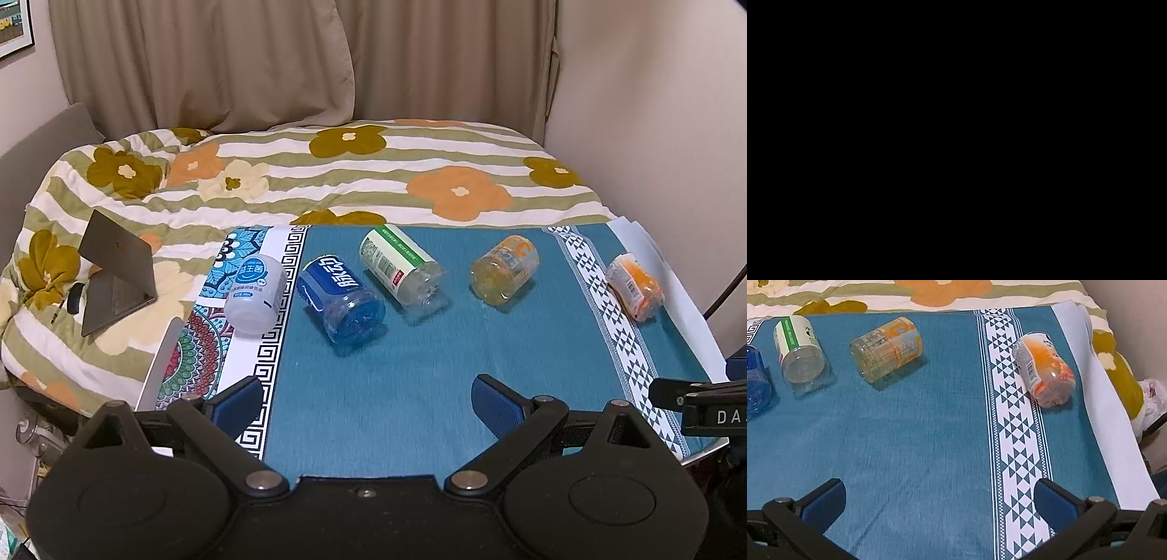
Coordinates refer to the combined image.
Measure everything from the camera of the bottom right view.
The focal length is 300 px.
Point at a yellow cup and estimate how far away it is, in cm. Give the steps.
Pixel: (887, 352)
Opposite edges: (877, 328), (898, 369)
Apparent size = sqrt((898 - 877)**2 + (369 - 328)**2) = 46 px
Real size ~ 5.9 cm
Distance from the camera = focal length * real size / apparent size = 300 * 5.9 / 46 = 38.5 cm
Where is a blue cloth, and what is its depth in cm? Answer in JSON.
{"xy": [892, 446], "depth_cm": 33.3}
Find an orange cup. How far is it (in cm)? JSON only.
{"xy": [1045, 369], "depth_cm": 32.8}
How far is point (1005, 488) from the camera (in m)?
0.302
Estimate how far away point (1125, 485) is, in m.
0.246
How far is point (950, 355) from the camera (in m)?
0.414
